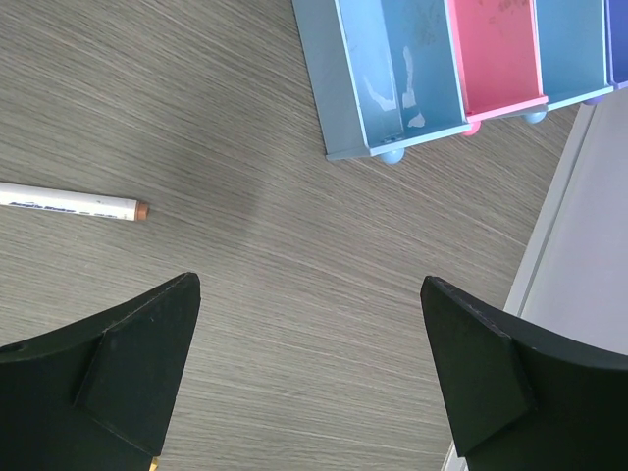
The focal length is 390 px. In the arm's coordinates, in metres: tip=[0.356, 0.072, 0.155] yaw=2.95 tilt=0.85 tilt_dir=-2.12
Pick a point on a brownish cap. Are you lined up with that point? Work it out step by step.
Brownish cap: pixel (142, 206)
Where the gripper would land if it went straight down: (239, 243)
Offset right in the picture ≈ -0.064 m
Offset up in the picture ≈ 0.025 m
Picture right, in the arm's axes = (cos(yaw), sin(yaw)) = (cos(2.95), sin(2.95)) = (-0.982, 0.190)
Picture up, in the arm's axes = (-sin(yaw), cos(yaw)) = (-0.190, -0.982)
Move = offset right × picture right + offset up × picture up = -0.064 × (-0.982, 0.190) + 0.025 × (-0.190, -0.982) = (0.058, -0.037) m
Goal = tip + move = (0.356, 0.072) + (0.058, -0.037) = (0.414, 0.035) m
Distance to move = √(0.058² + (-0.037)²) = 0.069 m
Lined up (within 0.02 m)? 0.069 ≥ 0.02, so no
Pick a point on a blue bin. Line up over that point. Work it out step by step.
Blue bin: pixel (380, 59)
Where the gripper would land if it went straight down: (239, 243)
Offset right in the picture ≈ 0.108 m
Offset up in the picture ≈ 0.141 m
Picture right, in the arm's axes = (cos(yaw), sin(yaw)) = (cos(2.95), sin(2.95)) = (-0.982, 0.190)
Picture up, in the arm's axes = (-sin(yaw), cos(yaw)) = (-0.190, -0.982)
Move = offset right × picture right + offset up × picture up = 0.108 × (-0.982, 0.190) + 0.141 × (-0.190, -0.982) = (-0.133, -0.118) m
Goal = tip + move = (0.356, 0.072) + (-0.133, -0.118) = (0.223, -0.046) m
Distance to move = √((-0.133)² + (-0.118)²) = 0.178 m
Lined up before moving (within 0.02 m)? 0.178 ≥ 0.02, so no
